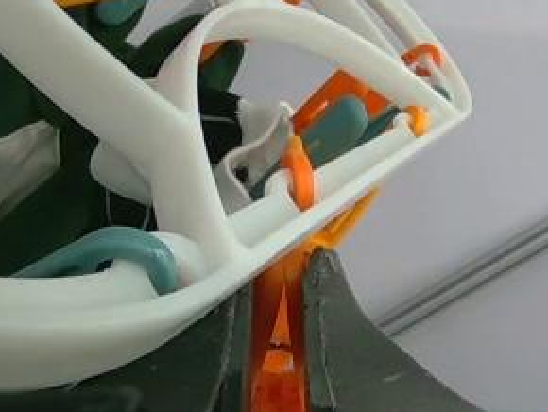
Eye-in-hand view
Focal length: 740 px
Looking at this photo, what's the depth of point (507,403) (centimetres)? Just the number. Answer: 100.0
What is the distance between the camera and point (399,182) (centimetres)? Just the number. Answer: 95.4
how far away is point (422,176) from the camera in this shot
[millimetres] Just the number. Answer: 955
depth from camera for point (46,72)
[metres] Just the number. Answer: 0.116
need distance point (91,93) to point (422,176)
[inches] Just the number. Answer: 34.1
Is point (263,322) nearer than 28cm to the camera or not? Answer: yes
